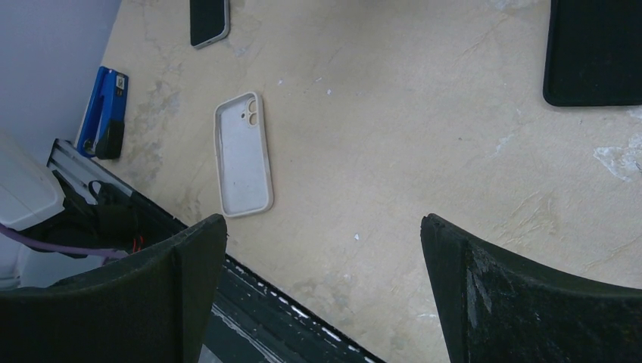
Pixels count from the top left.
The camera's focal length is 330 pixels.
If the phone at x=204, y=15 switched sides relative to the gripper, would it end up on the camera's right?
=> Yes
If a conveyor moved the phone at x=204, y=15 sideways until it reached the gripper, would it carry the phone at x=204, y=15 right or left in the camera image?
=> Right
